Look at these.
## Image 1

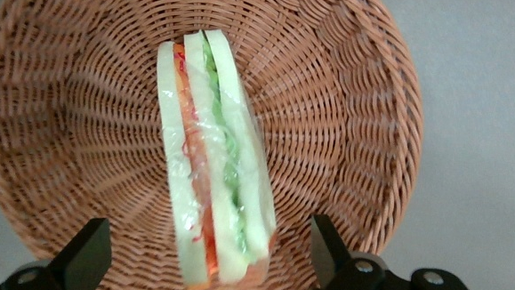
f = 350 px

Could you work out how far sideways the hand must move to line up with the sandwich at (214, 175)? Left by 9 mm.
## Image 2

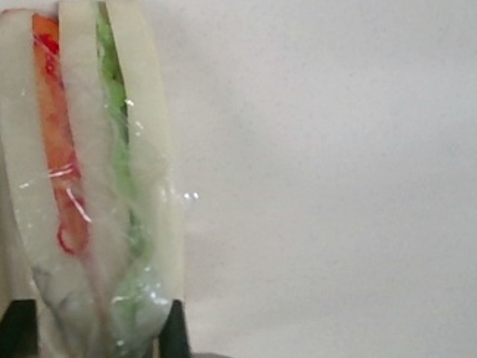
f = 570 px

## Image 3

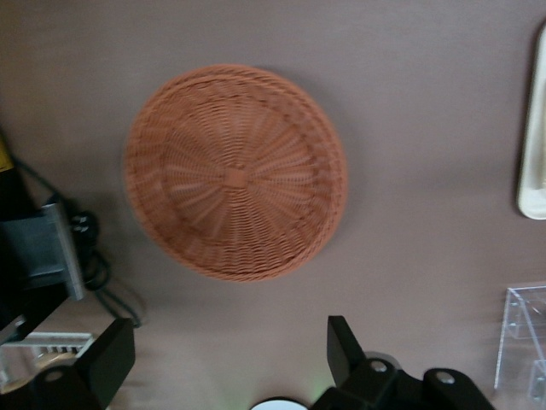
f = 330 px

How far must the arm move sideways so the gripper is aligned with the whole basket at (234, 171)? Left by 43 mm.
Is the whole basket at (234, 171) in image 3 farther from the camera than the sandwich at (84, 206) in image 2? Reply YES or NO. YES.
